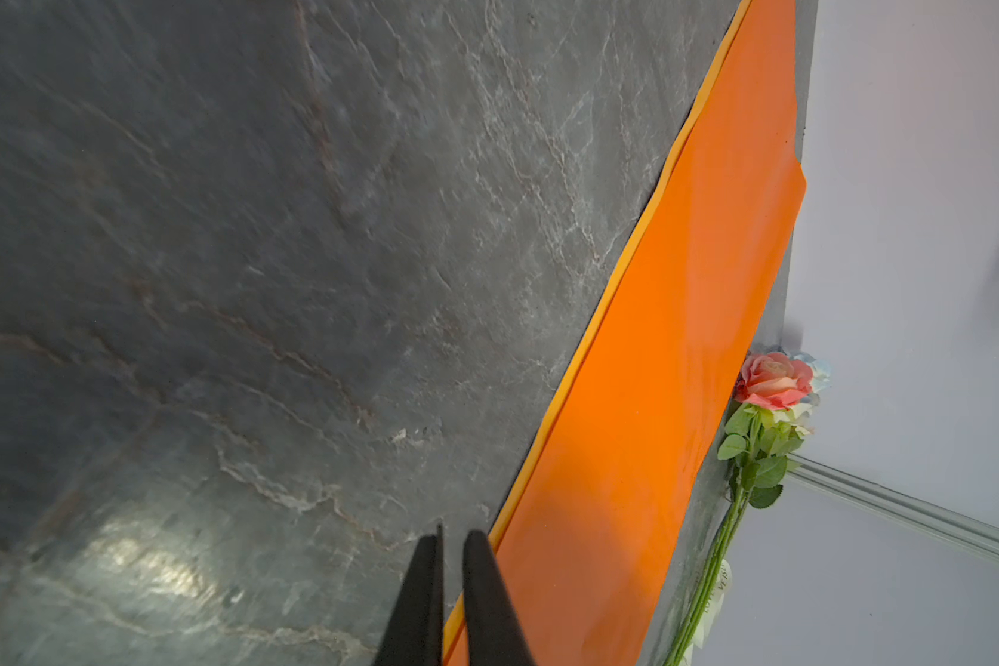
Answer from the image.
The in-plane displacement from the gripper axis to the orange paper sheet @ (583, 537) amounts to 9.2 cm right and 14.0 cm down.
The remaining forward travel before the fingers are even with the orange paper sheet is 11.2 cm.
